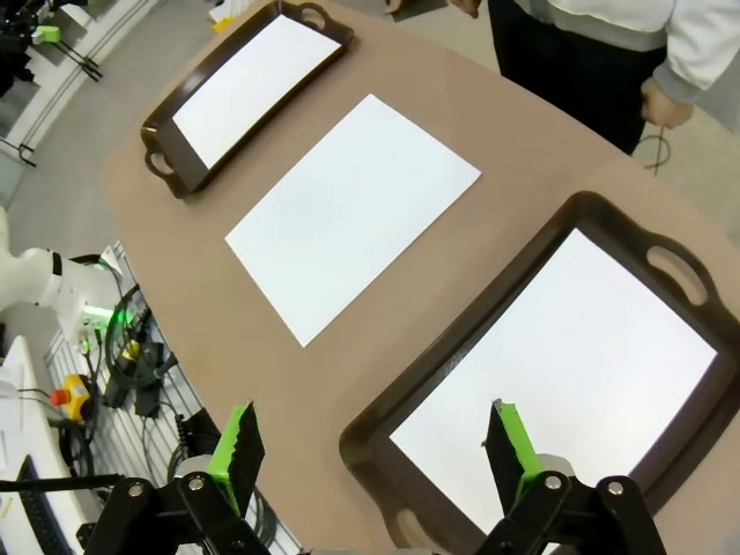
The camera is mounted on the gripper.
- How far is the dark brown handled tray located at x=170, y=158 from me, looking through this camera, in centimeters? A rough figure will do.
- about 67 cm
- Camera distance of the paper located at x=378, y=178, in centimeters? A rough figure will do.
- about 51 cm
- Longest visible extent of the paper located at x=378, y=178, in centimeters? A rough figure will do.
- about 29 cm
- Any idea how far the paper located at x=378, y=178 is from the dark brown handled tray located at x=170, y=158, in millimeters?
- about 414 mm
